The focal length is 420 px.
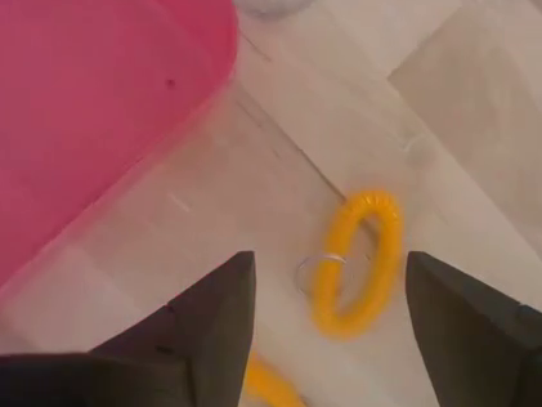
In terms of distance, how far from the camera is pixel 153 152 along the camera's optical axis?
0.176 metres

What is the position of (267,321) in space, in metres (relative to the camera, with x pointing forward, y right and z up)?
(0.188, -0.001, -0.053)

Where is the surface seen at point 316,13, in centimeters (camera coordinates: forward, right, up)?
(17.4, 1.9, 8.1)

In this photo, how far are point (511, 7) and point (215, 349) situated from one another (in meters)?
0.195

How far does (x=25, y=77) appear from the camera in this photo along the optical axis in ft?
0.559

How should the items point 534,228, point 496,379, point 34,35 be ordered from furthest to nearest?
point 534,228 → point 34,35 → point 496,379

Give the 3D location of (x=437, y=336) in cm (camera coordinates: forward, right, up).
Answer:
(8.6, 3.5, -2.8)

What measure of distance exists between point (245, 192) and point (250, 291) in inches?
3.62

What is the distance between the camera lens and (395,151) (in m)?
0.183

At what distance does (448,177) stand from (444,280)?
114 millimetres

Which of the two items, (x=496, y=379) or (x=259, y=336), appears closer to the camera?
(x=496, y=379)

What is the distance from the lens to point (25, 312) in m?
0.182

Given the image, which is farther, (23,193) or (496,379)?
(23,193)

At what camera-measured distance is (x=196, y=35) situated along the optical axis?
6.75 inches

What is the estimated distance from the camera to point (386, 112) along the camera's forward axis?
0.593ft

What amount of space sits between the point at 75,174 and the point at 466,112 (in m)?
0.171

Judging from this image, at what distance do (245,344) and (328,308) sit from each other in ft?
0.339

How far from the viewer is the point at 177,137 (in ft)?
0.576

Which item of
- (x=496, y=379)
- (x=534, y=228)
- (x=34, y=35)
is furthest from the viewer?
(x=534, y=228)

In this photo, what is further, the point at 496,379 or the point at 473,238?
the point at 473,238

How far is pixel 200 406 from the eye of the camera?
0.203 feet

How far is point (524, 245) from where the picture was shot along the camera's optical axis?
190mm

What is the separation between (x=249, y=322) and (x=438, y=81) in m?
0.143
